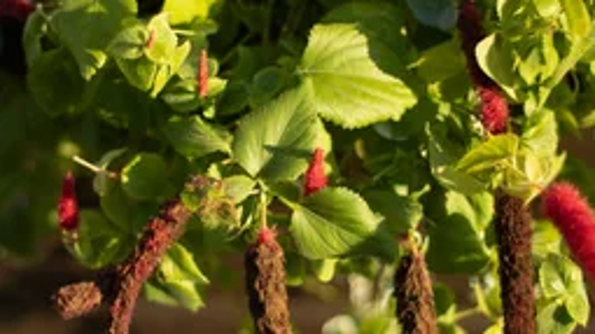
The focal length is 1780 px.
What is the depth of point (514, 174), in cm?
56.2
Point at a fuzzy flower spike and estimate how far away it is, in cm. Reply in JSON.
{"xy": [591, 246], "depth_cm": 57.7}
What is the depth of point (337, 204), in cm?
56.6
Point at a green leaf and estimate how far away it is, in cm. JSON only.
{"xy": [355, 66], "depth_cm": 58.2}
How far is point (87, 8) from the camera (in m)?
0.600
